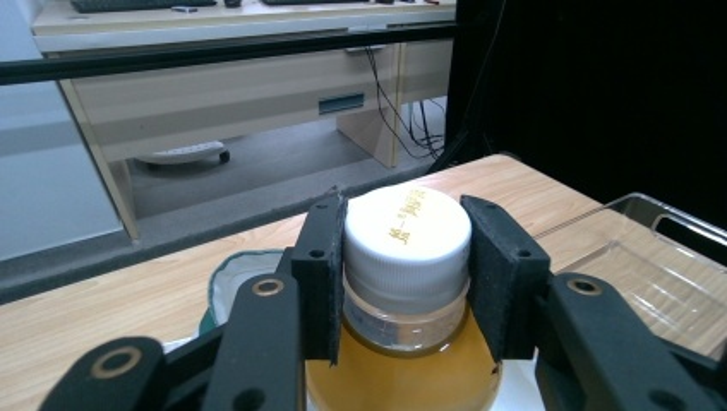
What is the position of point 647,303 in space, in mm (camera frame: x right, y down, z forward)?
(314, 109, 409)

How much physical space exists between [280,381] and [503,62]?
1599 mm

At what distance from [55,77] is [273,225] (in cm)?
69.3

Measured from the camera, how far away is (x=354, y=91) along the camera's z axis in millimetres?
1617

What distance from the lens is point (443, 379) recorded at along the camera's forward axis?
0.090 meters

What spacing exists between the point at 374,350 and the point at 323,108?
1567 millimetres

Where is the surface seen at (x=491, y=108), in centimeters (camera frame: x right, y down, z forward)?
(53.3, -40.8, 155.8)

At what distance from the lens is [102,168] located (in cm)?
125.4

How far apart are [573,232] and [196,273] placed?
0.494 m

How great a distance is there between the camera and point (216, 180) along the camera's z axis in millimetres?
1805

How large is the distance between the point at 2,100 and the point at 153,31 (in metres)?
0.443

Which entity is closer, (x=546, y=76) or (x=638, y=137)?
(x=638, y=137)

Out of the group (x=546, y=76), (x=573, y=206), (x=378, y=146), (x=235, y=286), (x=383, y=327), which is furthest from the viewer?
(x=378, y=146)

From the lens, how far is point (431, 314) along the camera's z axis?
8.8cm

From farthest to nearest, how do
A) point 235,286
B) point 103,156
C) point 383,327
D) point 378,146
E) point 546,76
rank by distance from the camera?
point 378,146
point 546,76
point 103,156
point 235,286
point 383,327

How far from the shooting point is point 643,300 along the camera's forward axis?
0.413 meters

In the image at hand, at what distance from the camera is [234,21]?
120.8cm

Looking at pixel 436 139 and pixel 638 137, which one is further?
pixel 436 139

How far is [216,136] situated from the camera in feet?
4.630

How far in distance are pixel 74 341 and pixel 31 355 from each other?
33 mm

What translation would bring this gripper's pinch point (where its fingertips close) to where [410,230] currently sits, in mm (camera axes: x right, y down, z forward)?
(2, -2, -24)

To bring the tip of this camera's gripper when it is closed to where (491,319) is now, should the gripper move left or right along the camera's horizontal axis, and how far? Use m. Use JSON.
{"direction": "right", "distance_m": 0.019}

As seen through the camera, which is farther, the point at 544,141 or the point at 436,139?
the point at 436,139

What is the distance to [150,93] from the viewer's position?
122.4 cm

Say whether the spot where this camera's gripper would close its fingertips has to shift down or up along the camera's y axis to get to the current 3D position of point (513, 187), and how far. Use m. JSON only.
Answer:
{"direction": "up", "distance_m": 0.038}

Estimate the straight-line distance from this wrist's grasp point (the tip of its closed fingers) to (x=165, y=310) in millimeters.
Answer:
368

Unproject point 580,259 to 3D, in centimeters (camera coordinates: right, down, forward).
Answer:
(27.4, 6.8, 46.8)
